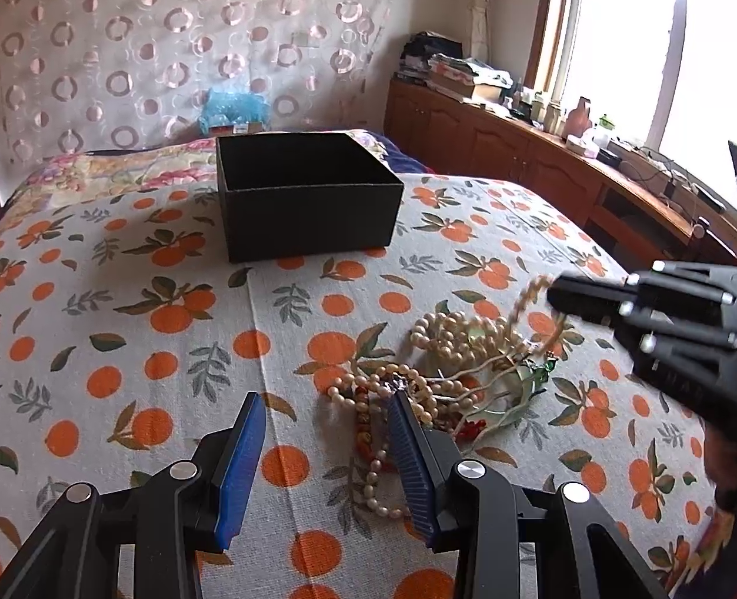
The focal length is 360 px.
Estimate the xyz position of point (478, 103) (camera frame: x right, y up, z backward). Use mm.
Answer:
(570, 966, -1558)

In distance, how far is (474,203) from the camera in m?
0.400

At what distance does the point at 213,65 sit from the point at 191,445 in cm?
206.8

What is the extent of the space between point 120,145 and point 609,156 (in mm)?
2430

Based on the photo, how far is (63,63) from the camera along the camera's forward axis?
103.5 cm

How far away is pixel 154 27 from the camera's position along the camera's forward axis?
1205mm

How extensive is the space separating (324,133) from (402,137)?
1.988m

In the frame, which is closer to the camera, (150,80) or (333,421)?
(333,421)

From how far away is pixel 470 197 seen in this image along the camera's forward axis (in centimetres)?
41.1

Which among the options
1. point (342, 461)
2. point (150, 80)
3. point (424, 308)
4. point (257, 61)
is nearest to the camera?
point (342, 461)

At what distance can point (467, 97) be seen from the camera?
157.9cm

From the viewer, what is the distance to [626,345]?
13.8cm

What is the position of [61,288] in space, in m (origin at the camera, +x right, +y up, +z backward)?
(-0.217, 0.010, -0.189)

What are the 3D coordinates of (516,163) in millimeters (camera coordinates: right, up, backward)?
(661, 590, -1417)

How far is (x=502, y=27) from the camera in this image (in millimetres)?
1585

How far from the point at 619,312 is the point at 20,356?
332mm

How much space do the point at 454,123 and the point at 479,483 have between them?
6.277 ft

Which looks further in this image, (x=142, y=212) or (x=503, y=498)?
(x=142, y=212)

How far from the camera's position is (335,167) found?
34.0 centimetres

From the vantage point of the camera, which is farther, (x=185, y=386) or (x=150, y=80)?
(x=150, y=80)

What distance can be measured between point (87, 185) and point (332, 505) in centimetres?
123.8

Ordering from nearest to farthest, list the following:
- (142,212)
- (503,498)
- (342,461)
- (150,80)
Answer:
1. (503,498)
2. (342,461)
3. (142,212)
4. (150,80)

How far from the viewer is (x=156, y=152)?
1.089m
